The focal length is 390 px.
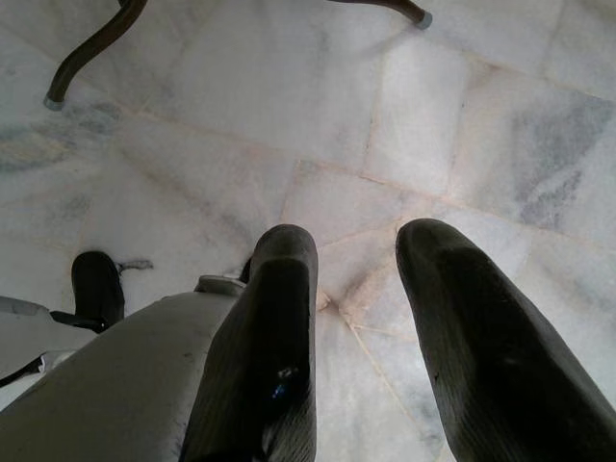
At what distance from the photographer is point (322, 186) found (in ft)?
2.102

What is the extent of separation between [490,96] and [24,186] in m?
0.775

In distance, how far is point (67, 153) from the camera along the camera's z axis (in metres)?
0.630

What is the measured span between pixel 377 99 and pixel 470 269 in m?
0.632

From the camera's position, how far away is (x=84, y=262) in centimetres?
60.5

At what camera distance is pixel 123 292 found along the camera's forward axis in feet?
2.060

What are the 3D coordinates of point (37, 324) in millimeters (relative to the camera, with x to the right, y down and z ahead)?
(-262, 95, 382)

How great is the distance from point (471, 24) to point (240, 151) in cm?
44.8

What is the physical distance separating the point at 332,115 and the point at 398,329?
0.364m

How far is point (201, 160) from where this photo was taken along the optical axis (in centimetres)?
63.5

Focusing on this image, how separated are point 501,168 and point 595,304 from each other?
27.3 centimetres

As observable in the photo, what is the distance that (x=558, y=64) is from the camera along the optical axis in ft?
2.207

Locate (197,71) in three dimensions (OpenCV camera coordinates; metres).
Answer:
(-0.179, -0.252, 0.641)

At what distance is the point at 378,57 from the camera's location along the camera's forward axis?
66.3cm

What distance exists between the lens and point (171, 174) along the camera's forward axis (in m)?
0.633

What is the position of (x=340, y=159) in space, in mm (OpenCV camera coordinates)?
(53, -110, 645)

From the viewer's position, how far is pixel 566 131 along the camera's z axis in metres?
0.667

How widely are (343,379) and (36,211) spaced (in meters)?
0.559
